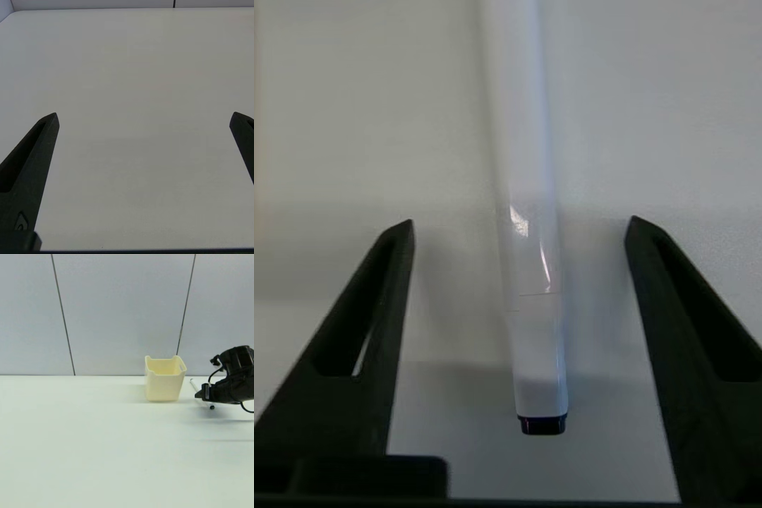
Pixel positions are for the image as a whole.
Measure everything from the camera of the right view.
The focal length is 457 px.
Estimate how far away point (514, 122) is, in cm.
15.5
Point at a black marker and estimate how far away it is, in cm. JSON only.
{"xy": [527, 212], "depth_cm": 15.1}
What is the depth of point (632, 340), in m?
0.149
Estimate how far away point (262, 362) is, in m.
0.168
